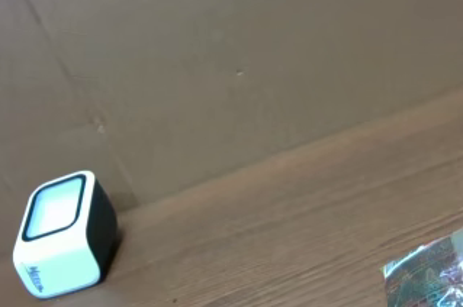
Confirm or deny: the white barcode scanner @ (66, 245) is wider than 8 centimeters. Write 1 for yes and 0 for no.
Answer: 1
